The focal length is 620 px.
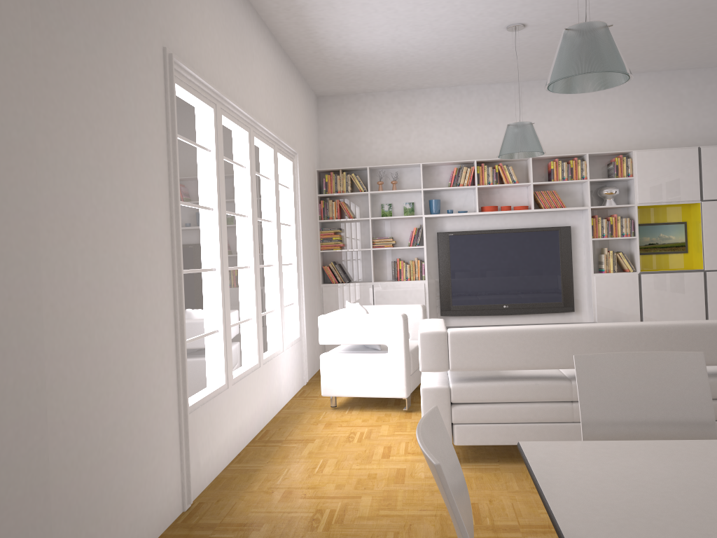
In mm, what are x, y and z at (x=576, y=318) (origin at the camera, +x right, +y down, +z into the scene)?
(2743, 784, 7807)

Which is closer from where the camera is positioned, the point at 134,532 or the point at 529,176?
the point at 134,532

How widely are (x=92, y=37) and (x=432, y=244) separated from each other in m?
5.80

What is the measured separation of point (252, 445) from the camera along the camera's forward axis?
4524 mm

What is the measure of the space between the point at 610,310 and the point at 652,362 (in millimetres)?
5455

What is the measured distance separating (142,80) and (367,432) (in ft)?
9.82

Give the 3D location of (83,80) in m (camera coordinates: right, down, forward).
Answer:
(-1.14, -0.73, 2.57)

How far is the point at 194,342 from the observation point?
3763 mm

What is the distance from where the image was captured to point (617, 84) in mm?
3540

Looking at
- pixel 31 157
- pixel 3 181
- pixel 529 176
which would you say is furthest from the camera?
pixel 529 176

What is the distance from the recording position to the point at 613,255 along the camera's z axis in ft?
24.7

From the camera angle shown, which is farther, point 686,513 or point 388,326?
point 388,326

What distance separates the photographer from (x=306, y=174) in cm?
726

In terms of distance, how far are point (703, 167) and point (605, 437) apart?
20.3ft

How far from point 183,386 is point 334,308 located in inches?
178

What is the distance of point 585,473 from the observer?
1.69 m

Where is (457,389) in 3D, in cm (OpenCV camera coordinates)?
(63, 84, 392)

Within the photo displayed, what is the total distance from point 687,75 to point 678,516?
7719mm

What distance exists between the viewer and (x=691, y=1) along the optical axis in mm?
5570

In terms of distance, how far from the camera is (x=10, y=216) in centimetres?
181

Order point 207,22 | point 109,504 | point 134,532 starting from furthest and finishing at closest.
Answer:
point 207,22, point 134,532, point 109,504

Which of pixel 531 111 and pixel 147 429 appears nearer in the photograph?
pixel 147 429

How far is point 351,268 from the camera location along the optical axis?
8.13 metres
